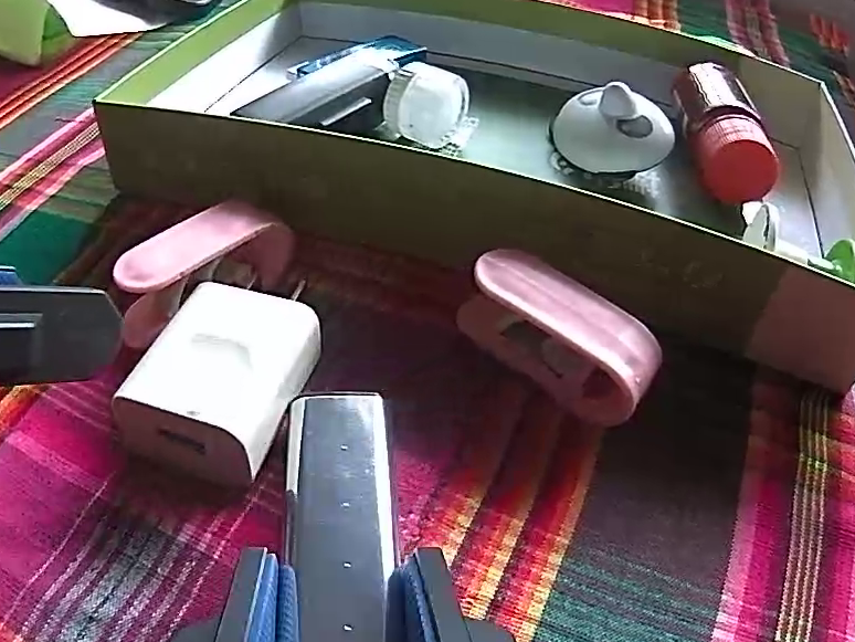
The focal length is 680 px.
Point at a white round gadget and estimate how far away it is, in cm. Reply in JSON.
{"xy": [610, 128], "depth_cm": 20.2}
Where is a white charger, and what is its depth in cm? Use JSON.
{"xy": [211, 388], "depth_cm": 13.5}
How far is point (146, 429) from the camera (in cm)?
14.0
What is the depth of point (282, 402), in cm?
14.4
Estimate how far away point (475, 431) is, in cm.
15.0
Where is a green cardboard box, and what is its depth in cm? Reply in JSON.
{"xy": [658, 248], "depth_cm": 14.8}
